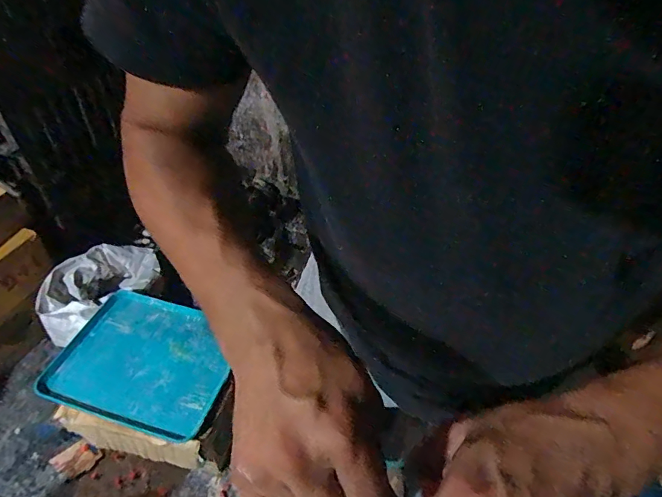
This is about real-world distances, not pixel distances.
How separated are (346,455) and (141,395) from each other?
104.4 cm

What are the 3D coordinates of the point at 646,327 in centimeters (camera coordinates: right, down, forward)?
(24.0, 6.1, 32.3)

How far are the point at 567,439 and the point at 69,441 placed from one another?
1452 millimetres

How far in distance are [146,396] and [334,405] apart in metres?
1.03

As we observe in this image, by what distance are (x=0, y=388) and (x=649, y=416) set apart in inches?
70.21

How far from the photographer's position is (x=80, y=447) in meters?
1.23

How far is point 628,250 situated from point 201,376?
3.362 feet

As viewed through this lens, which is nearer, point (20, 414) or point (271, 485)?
point (271, 485)

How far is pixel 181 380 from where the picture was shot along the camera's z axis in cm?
111.1

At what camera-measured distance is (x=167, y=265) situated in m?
1.47

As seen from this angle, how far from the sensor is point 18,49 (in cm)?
114.0

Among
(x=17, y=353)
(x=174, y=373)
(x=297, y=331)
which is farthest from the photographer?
(x=17, y=353)

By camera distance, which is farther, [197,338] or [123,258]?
[123,258]

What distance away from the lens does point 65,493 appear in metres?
1.15

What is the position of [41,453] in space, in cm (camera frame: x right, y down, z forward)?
(-84.6, 59.9, 123.5)

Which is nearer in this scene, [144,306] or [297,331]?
[297,331]

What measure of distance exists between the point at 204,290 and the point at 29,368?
1.57 meters

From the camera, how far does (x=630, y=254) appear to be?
340 mm

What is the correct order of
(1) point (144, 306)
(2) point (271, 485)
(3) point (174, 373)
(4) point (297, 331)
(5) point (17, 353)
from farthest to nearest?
(5) point (17, 353), (1) point (144, 306), (3) point (174, 373), (4) point (297, 331), (2) point (271, 485)

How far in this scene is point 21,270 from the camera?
53.23 inches

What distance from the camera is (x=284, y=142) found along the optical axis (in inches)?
30.58

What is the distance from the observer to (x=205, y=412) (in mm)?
1036

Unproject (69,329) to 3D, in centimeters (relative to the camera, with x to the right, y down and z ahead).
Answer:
(-81.7, 25.1, 131.9)
